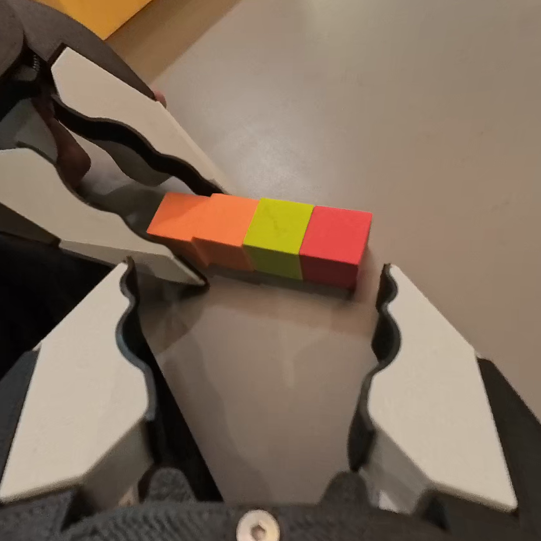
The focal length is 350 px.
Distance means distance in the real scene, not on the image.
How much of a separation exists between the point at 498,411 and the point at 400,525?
1.46 inches

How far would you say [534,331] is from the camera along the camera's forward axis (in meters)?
0.141

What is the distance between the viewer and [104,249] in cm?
14.8

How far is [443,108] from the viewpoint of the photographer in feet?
0.667

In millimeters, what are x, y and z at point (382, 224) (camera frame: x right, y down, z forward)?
(54, -22, 176)

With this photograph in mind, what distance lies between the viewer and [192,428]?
146 millimetres

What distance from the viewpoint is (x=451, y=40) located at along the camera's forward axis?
0.744ft

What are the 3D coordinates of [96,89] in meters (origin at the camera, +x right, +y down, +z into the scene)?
(-0.076, -0.078, 0.156)

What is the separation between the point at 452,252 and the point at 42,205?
176mm

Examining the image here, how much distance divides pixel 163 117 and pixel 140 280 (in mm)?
81

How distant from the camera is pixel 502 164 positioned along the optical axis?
17.9 centimetres

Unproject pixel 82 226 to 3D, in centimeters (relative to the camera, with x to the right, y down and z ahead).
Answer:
(-7.9, -1.8, 14.5)

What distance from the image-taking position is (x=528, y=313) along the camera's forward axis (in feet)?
0.475

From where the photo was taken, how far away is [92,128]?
0.520 ft

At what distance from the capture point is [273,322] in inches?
6.40

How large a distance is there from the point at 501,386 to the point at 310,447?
8.1 centimetres
